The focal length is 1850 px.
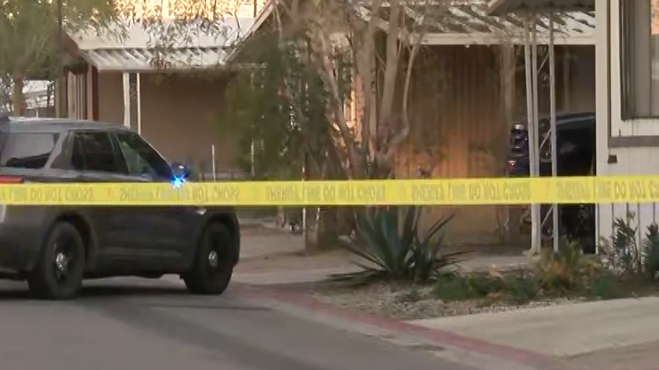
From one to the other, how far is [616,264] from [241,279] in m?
11.1

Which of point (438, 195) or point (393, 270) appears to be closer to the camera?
point (438, 195)

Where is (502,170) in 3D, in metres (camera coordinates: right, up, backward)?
(2.70, 0.23, -29.21)

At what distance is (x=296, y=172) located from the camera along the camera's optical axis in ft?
86.7

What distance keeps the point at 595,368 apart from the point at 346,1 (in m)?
19.8

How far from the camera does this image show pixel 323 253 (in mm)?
24891

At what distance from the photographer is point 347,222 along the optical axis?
2454 cm

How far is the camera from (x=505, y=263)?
19309 millimetres

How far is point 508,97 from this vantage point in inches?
1140

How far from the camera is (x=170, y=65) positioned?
3173 centimetres

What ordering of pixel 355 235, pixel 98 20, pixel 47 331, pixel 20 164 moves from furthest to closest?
1. pixel 98 20
2. pixel 355 235
3. pixel 20 164
4. pixel 47 331

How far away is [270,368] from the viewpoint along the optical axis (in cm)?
993

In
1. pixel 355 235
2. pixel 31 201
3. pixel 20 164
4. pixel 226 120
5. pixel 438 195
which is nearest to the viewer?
pixel 438 195

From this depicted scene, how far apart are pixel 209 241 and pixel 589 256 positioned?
5846 mm

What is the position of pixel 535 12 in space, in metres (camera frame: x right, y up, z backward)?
(2.35, 1.98, -21.42)

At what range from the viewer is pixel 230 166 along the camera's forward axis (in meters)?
36.3

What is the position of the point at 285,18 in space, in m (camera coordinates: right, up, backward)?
(-0.64, 2.39, -26.58)

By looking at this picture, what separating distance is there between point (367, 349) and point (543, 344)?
5.04 metres

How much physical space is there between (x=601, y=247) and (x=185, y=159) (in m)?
33.4

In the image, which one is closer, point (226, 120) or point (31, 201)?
point (31, 201)

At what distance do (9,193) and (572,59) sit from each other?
63.5 ft

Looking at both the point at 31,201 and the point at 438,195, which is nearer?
the point at 438,195

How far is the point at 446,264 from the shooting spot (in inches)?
746
